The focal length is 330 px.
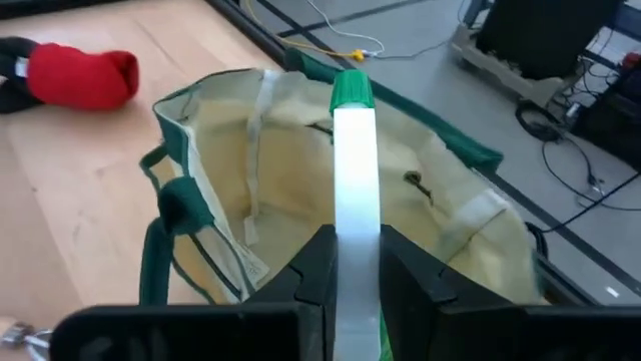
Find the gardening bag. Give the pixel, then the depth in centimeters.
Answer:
[250,170], 23.3 centimeters

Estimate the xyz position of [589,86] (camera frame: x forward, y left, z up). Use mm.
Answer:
(1915, -1597, 575)

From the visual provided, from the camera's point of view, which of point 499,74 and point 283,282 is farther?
point 499,74

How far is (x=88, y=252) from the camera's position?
10.07 inches

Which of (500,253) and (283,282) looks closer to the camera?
(283,282)

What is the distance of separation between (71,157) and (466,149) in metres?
0.344

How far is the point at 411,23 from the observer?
98.81 inches

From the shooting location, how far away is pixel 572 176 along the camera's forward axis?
1.664 metres

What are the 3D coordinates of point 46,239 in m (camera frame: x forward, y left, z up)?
(0.257, 0.221, -0.045)

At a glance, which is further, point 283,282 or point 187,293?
point 187,293

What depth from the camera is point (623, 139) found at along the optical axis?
5.819 feet

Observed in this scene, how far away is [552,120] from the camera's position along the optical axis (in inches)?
75.67

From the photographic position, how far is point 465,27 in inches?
84.08

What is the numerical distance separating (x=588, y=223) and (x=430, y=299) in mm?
1878

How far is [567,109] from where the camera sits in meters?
1.929

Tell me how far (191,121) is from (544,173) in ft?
6.269

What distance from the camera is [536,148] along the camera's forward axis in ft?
5.786

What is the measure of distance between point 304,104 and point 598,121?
7.557 ft

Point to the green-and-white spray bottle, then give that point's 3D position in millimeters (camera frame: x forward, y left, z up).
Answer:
(353, 191), at (101, -10, -2)
